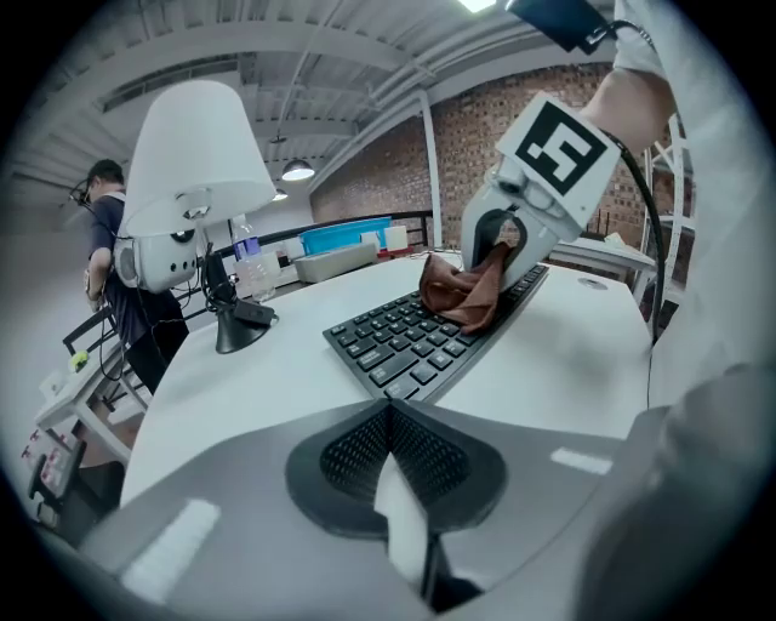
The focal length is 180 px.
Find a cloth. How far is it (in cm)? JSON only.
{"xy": [467, 285], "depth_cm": 18.1}
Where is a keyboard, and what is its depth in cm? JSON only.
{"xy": [389, 340], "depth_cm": 16.9}
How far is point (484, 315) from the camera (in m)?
0.167
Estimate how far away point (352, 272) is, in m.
0.549
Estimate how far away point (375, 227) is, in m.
0.782
